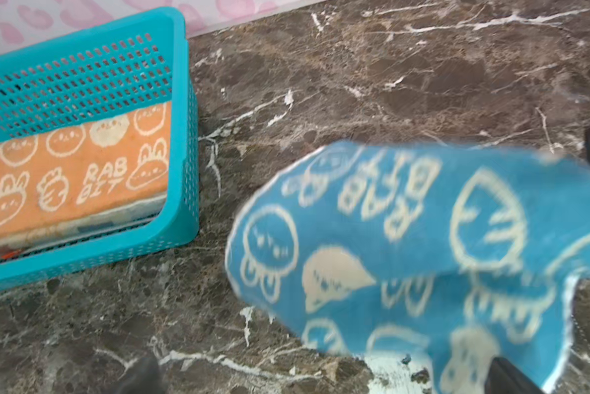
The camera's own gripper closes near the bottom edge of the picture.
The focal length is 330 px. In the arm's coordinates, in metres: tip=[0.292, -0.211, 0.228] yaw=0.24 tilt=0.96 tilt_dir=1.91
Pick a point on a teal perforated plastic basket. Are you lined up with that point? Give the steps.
Teal perforated plastic basket: at (111, 68)
Where the gripper would land if lowered straight down: (353, 378)
Offset right in the image ~ -0.275 m
Offset up in the image ~ 0.315 m
Image right, in the arm's axes = (cos(yaw), sin(yaw)) = (cos(0.24), sin(0.24)) = (0.971, 0.238)
Image up, in the arm's axes = (-sin(yaw), cos(yaw)) = (-0.238, 0.971)
Move = offset right * image right + offset up * image up = -0.275 * (0.971, 0.238) + 0.315 * (-0.238, 0.971) = (-0.342, 0.240) m
Goal = tip + move = (0.292, -0.211) + (-0.342, 0.240) = (-0.050, 0.029) m
Distance to move = sqrt((-0.342)**2 + 0.240**2) = 0.418 m
Lined up (within 0.02 m)? 0.418 >= 0.02, so no
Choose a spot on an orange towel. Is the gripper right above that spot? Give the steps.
Orange towel: at (72, 178)
Where the gripper would land if lowered straight down: (353, 378)
Offset right in the image ~ -0.310 m
Offset up in the image ~ 0.192 m
Image right, in the arm's axes = (cos(yaw), sin(yaw)) = (cos(0.24), sin(0.24)) = (0.971, 0.238)
Image up, in the arm's axes = (-sin(yaw), cos(yaw)) = (-0.238, 0.971)
Move = offset right * image right + offset up * image up = -0.310 * (0.971, 0.238) + 0.192 * (-0.238, 0.971) = (-0.347, 0.113) m
Goal = tip + move = (0.292, -0.211) + (-0.347, 0.113) = (-0.055, -0.098) m
Distance to move = sqrt((-0.347)**2 + 0.113**2) = 0.365 m
Lined up (within 0.02 m)? 0.365 >= 0.02, so no
